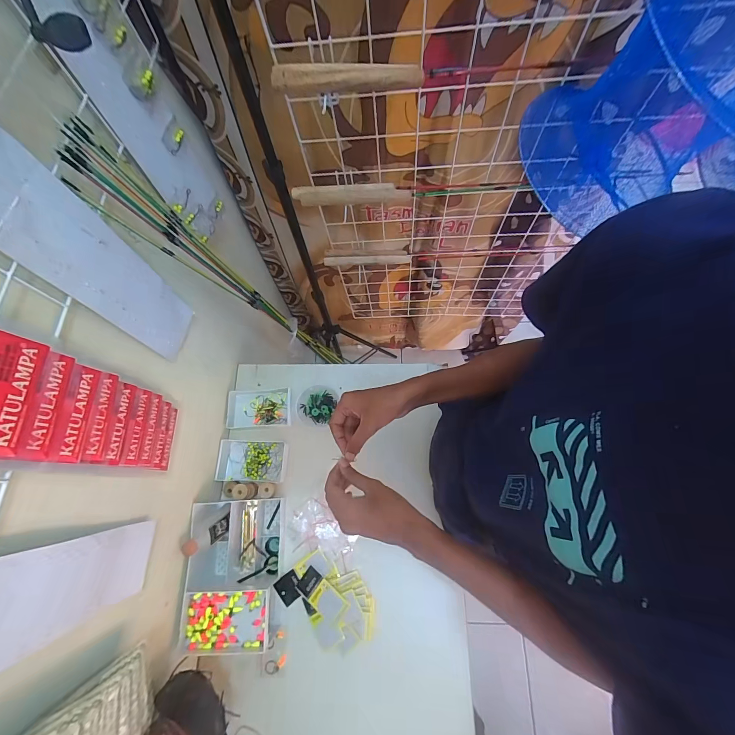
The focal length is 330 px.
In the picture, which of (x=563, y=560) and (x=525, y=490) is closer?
(x=563, y=560)

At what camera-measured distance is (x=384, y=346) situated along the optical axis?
60.79 inches

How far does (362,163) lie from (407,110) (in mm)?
136

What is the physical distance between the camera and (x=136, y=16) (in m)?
0.455

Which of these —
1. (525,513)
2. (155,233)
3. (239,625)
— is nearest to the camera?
(525,513)

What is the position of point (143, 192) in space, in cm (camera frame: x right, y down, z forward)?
(-29.5, -23.0, 43.2)

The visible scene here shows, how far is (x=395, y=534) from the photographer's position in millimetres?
402

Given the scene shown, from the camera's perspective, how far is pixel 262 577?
0.623 metres

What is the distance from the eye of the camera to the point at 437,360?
1.489 metres

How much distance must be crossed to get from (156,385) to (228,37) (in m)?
0.452

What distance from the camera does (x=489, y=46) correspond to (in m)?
0.467

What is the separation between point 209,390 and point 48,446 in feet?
1.168

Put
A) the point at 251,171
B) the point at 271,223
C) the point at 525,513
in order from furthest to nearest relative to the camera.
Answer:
the point at 271,223
the point at 251,171
the point at 525,513

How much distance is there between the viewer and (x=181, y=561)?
1.827 ft

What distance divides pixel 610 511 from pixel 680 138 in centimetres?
56.7

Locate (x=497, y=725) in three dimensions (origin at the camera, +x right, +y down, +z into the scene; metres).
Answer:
(0.459, 1.264, 1.159)

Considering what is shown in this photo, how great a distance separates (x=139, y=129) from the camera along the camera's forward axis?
433 millimetres

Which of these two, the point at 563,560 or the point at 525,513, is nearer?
the point at 563,560

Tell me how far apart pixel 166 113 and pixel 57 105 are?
0.472 feet

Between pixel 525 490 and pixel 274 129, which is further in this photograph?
pixel 274 129

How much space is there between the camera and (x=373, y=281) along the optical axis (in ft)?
2.897

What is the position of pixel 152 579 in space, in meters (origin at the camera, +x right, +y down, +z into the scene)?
(-0.320, 0.316, 0.489)

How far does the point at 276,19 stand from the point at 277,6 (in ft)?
0.055
